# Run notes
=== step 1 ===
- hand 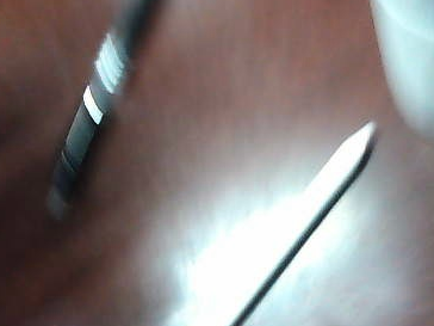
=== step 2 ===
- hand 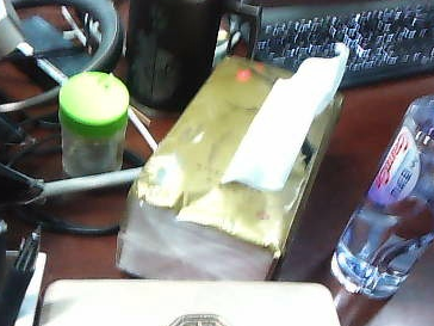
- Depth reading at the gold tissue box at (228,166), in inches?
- 13.7 inches
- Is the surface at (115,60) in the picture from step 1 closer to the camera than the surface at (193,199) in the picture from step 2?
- Yes
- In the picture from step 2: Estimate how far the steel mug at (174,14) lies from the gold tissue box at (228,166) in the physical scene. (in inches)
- 6.3 inches
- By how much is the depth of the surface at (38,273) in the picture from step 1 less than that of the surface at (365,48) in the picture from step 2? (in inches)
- 14.9 inches
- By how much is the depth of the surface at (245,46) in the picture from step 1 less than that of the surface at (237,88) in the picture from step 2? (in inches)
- 6.3 inches
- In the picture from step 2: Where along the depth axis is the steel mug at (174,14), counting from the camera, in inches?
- 17.4 inches
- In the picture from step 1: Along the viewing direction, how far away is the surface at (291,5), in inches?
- 9.9 inches
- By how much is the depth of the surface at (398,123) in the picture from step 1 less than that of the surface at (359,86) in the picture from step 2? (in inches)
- 15.7 inches
